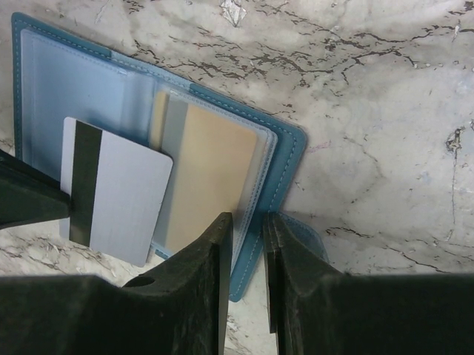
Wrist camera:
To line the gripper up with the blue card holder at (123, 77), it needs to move 0.060 m to the left.
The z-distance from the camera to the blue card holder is 0.153 m.
